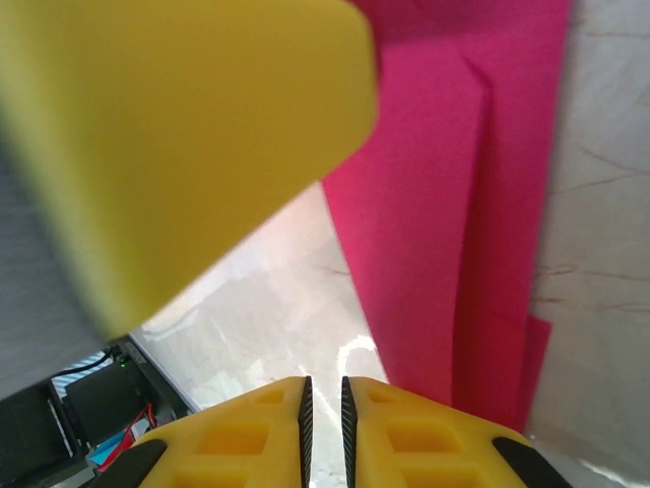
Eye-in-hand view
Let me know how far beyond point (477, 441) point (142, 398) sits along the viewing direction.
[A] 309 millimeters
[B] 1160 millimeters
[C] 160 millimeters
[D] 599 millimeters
A

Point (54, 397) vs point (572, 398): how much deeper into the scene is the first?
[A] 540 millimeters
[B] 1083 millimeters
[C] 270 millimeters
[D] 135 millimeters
C

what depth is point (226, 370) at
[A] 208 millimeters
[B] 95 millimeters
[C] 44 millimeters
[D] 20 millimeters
A

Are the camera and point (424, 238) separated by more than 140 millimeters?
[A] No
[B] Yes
A

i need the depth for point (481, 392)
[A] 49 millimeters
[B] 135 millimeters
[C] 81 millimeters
C

